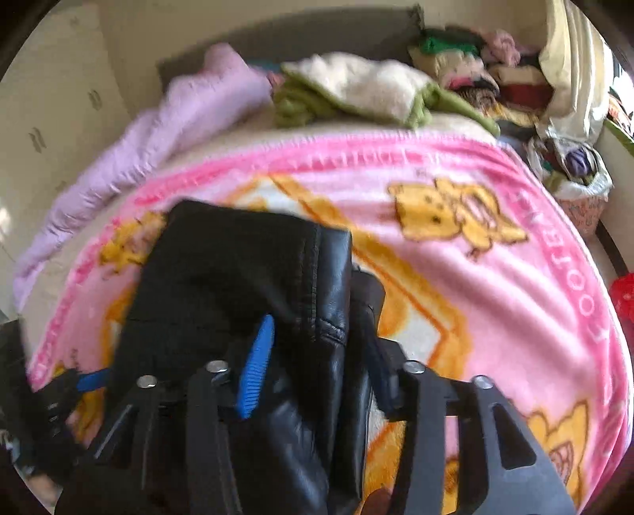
Of pixel (478, 360) and pixel (263, 406), which is a longer way from the camera? Answer: pixel (478, 360)
At what distance from the camera does pixel (474, 263) appear? Report lengths in millimetres. A rough figure will do. Digits only. Answer: 229
Find the distance between the black jacket at (246, 277) and the camera. Report lengths in millimetres. A rough figure will do. Digits only. Answer: 148
What's the camera-distance offset of pixel (116, 187) beyond pixel (464, 357)? Report lengths in millimetres. A rough figure will do. Digits only. Answer: 431
